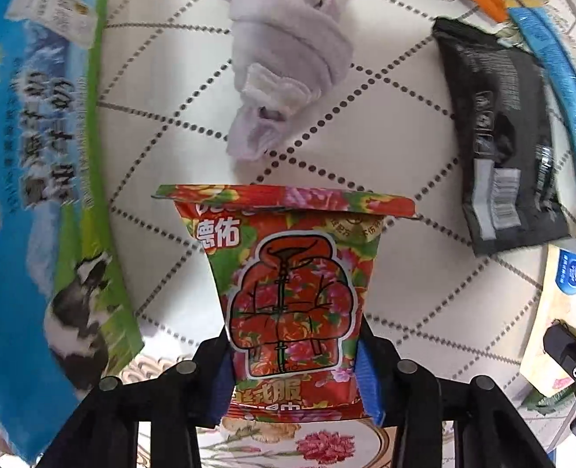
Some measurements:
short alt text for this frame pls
Red floral pack between black gripper fingers on a patterned tablecloth
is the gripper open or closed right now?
open, fingers apart
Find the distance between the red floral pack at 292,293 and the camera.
8.9 centimetres
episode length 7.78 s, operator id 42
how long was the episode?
7.78 s
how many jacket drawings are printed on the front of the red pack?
one
